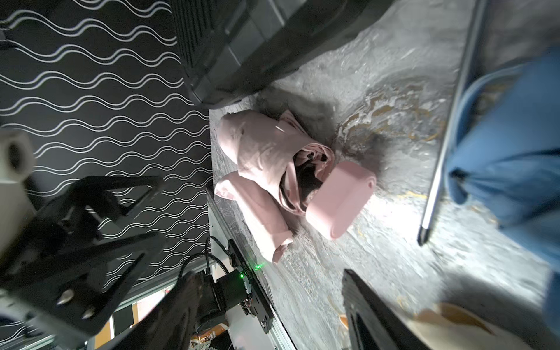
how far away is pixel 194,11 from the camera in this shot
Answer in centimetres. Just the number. 19.3
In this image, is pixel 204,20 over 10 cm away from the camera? Yes.
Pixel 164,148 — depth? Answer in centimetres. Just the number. 51.4
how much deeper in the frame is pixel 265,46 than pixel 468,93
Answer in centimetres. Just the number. 4.1
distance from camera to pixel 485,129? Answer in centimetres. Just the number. 7.3
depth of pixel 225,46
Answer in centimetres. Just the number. 15.1
